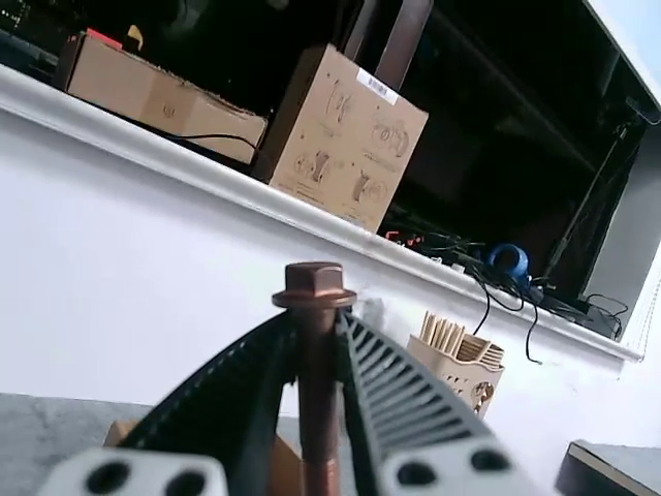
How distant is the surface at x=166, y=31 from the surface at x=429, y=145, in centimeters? 53.4 centimeters
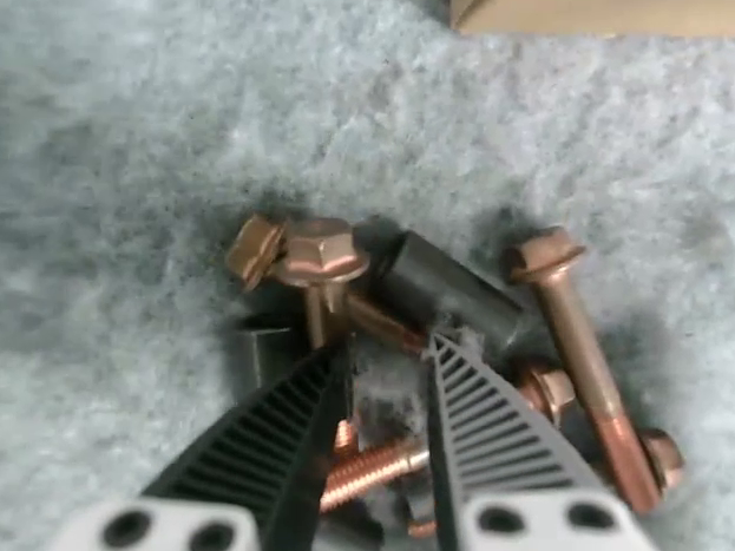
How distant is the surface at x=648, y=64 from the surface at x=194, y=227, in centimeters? 11.5 centimeters
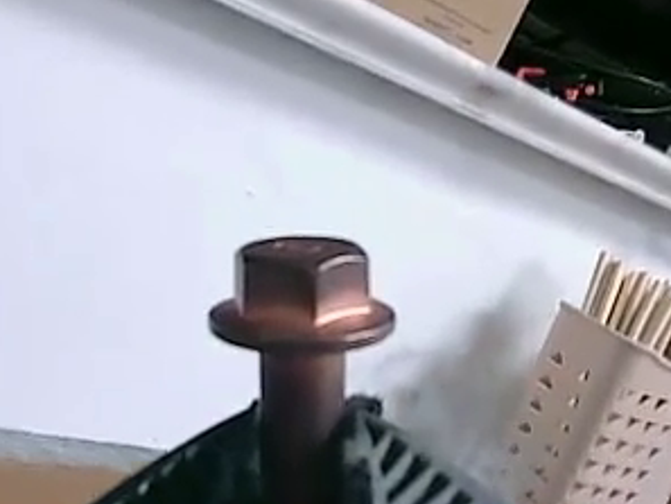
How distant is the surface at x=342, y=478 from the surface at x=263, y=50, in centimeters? 46.5 centimeters
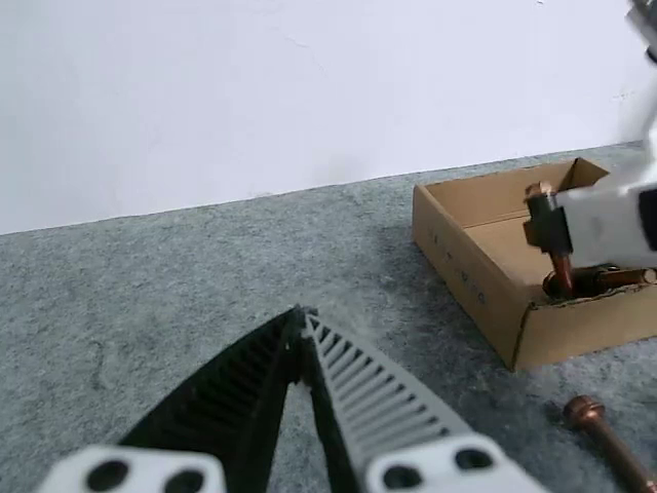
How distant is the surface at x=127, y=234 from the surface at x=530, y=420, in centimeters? 34.7 centimeters
